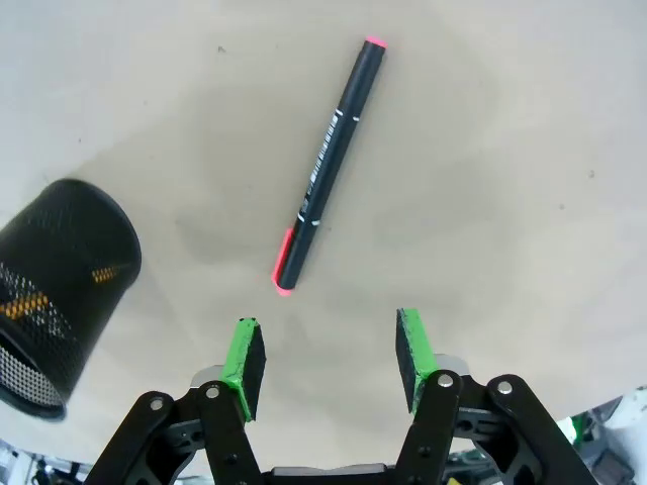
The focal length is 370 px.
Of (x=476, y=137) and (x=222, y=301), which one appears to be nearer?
(x=476, y=137)

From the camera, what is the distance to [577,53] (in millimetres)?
126

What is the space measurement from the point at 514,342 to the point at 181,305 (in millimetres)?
225

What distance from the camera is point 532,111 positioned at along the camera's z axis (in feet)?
0.47

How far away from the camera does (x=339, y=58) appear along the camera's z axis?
13.6 centimetres

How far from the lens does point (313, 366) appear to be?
9.47 inches

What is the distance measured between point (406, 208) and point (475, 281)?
2.59 inches

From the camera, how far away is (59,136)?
0.489ft

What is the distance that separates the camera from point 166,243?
0.19 metres

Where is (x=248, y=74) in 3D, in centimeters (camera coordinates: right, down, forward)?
(-3.2, -7.4, 14.0)

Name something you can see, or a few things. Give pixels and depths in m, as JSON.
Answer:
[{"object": "black pen", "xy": [326, 167], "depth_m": 0.156}]

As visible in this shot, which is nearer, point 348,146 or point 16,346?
point 16,346

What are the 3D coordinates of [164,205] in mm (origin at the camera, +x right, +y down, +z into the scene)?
(-81, -23, 173)

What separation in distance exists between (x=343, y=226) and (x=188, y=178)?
7.9 centimetres

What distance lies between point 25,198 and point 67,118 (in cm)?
6.6

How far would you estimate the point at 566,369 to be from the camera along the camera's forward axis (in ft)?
0.84

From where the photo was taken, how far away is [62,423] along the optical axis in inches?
12.98

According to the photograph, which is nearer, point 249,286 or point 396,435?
point 249,286
